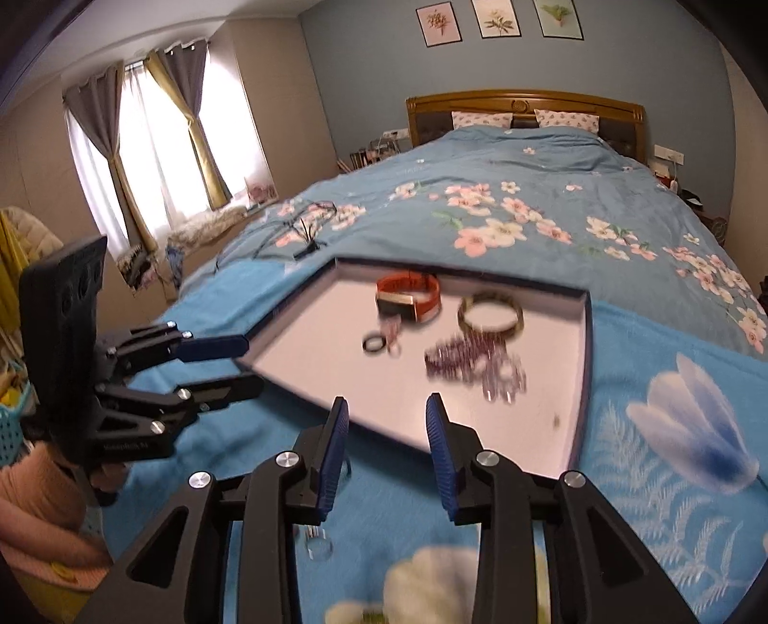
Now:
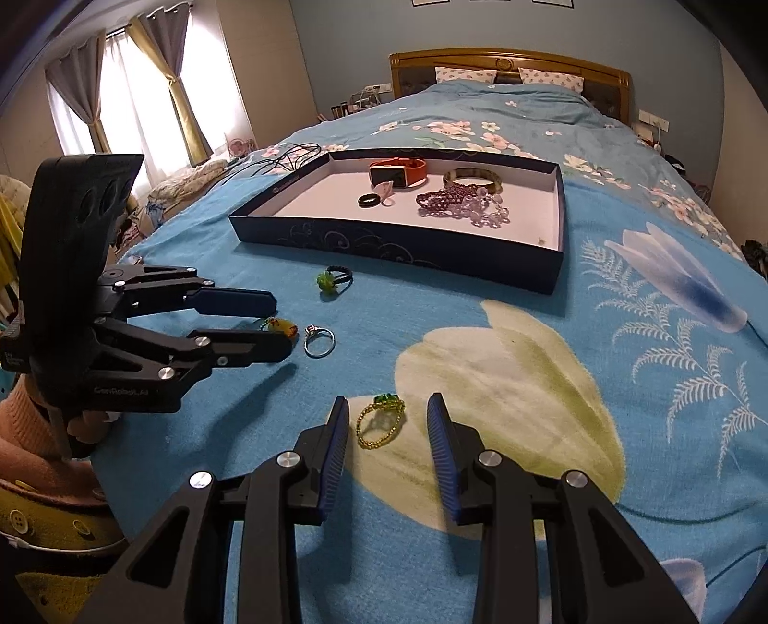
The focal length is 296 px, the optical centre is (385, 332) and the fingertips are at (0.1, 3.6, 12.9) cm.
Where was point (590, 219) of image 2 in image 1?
[617, 367]
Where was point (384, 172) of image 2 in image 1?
[391, 306]
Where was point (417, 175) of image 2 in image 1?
[429, 307]
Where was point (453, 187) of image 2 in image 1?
[467, 337]
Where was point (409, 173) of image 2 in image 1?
[419, 309]
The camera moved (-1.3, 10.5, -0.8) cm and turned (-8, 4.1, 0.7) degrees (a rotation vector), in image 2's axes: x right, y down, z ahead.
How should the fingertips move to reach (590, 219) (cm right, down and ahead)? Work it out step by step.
In image 1: (617, 367)
Lens distortion: too large to triangulate
Estimated depth ≈ 20.8 cm
Right of the camera ≈ 18.8 cm
Down from the camera ≈ -10.4 cm
From the fingertips = (right, down, depth) - fingertips = (18.8, -10.4, 20.8) - (0.1, 3.6, 12.9) = (18.7, -14.0, 7.9) cm
Between the fingers? no
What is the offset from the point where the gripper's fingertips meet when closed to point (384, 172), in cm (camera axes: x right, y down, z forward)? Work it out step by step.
In image 1: (391, 306)
Lens distortion: too large to triangulate
Estimated depth ≈ 28.1 cm
Right of the camera ≈ -0.2 cm
Down from the camera ≈ -17.0 cm
From the fingertips = (right, down, depth) - fingertips = (-0.2, -17.0, 28.1) - (0.1, 3.6, 12.9) = (-0.3, -20.6, 15.2) cm
Between the fingers? no
